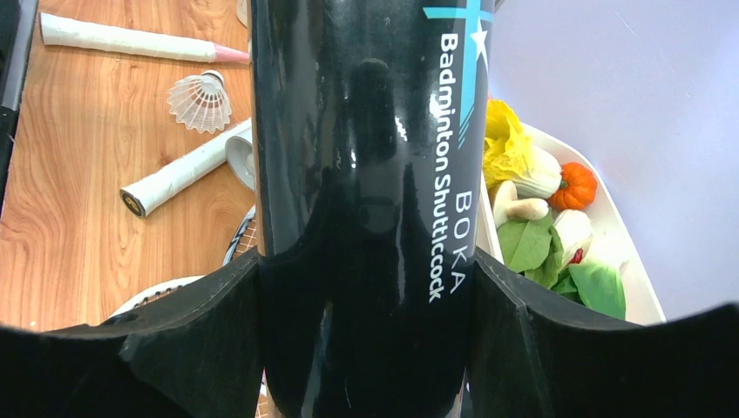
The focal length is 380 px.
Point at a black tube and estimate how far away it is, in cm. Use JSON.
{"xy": [370, 74], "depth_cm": 8.0}
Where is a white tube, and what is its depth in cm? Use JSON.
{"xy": [68, 32], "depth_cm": 38.1}
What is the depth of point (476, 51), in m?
0.088
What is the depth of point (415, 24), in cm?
7.9
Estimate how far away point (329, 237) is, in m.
0.090
